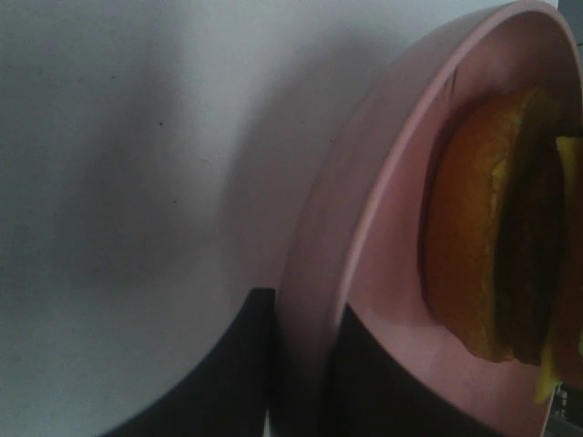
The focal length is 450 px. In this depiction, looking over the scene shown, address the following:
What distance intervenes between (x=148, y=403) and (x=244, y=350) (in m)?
0.087

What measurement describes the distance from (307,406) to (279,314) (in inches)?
0.78

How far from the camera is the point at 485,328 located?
14.9 cm

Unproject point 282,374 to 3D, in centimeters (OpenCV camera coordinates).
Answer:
(-0.2, 3.5, 9.1)

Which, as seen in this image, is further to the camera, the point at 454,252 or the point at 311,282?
the point at 454,252

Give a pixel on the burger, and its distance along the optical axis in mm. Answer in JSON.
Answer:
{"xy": [496, 237], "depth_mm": 143}

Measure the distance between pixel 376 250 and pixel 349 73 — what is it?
8.3cm

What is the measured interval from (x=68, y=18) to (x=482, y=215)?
0.130 m

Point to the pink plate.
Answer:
(364, 256)

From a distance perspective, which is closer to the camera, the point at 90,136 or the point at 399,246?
the point at 90,136

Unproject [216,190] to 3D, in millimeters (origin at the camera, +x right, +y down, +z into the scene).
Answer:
(-26, -3, 155)

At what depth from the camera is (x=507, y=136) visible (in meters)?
0.140

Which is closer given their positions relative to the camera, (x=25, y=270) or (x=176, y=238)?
(x=25, y=270)

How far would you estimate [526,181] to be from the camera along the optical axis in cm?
14.3

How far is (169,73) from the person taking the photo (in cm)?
13.9

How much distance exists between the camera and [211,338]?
164 millimetres

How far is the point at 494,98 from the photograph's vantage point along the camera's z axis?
15.5 cm

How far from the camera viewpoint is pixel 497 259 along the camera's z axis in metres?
0.147

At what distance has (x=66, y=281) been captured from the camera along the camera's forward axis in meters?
0.129
